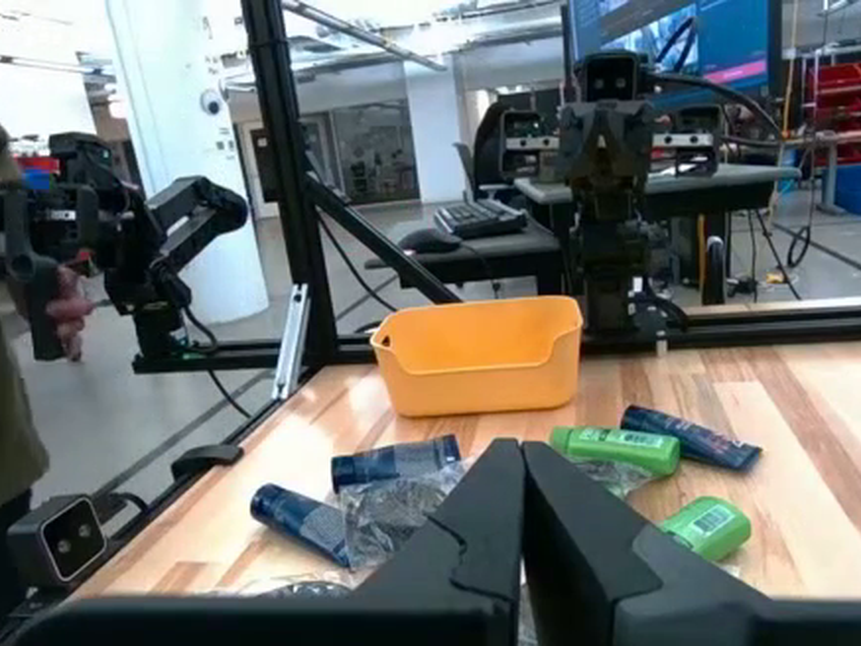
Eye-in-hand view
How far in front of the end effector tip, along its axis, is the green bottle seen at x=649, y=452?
roughly 32.1 cm
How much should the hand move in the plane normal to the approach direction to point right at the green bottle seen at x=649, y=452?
right: 12.5 cm, then down: 17.0 cm
